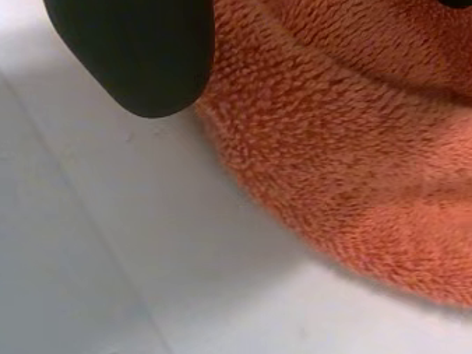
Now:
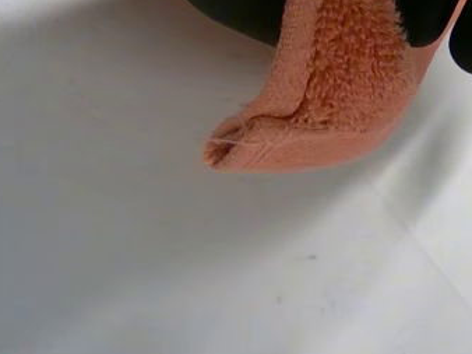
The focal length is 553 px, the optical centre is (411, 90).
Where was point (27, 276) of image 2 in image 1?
out of view
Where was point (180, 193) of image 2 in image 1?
out of view
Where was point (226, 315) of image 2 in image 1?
out of view
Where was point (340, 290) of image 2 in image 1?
out of view
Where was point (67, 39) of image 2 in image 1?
out of view
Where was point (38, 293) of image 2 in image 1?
out of view
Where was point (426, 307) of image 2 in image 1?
out of view
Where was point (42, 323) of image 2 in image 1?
out of view
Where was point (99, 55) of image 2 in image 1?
out of view
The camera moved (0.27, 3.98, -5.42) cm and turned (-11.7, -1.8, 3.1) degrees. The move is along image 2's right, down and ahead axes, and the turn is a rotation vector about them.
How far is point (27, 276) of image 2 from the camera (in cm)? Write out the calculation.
Match in image 1: out of view, so can't triangulate
Estimated depth ~ 11.7 cm
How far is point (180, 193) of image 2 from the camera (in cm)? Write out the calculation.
Match in image 1: out of view, so can't triangulate
Estimated depth ~ 13.9 cm
